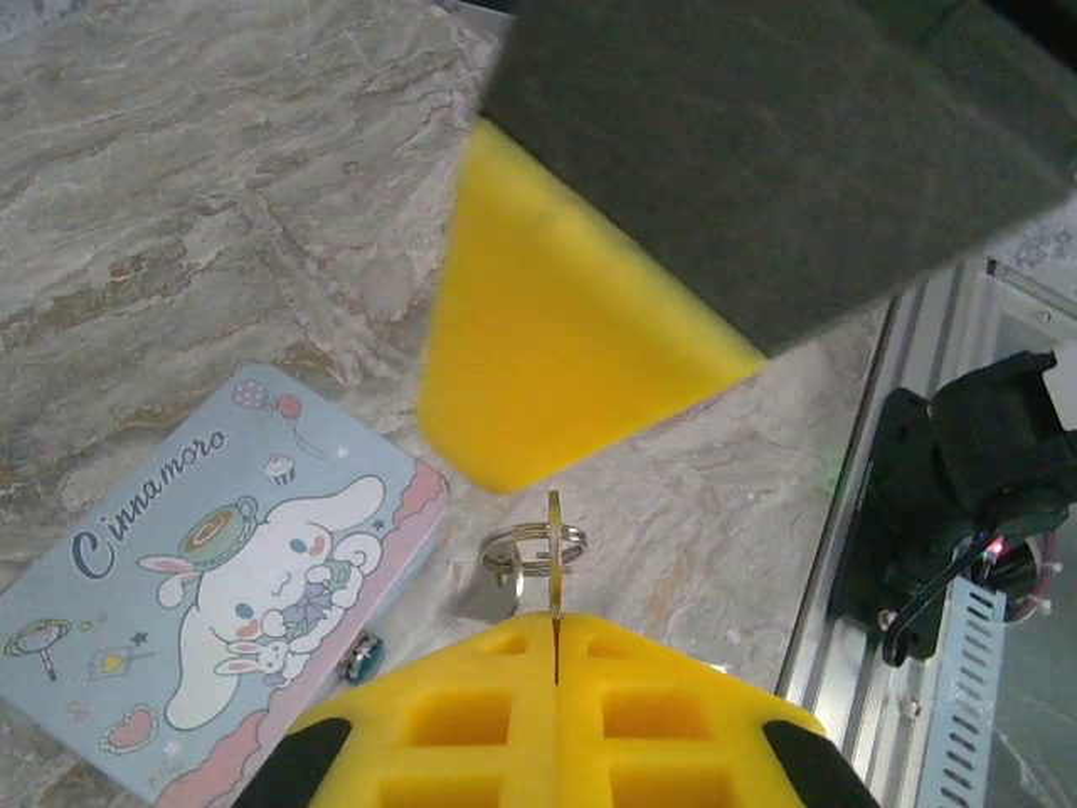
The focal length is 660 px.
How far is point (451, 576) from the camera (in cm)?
38.4
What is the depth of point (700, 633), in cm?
39.7
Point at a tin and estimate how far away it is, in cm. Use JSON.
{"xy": [219, 590], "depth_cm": 28.6}
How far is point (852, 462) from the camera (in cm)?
48.0
